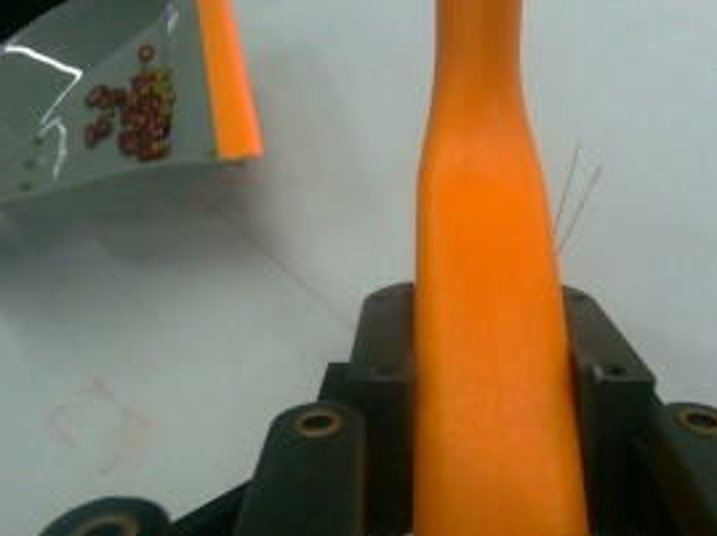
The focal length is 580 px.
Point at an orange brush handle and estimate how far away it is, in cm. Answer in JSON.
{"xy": [499, 524], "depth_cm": 7.2}
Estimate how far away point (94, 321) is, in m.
0.27
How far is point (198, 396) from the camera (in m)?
0.23
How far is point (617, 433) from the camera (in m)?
0.08
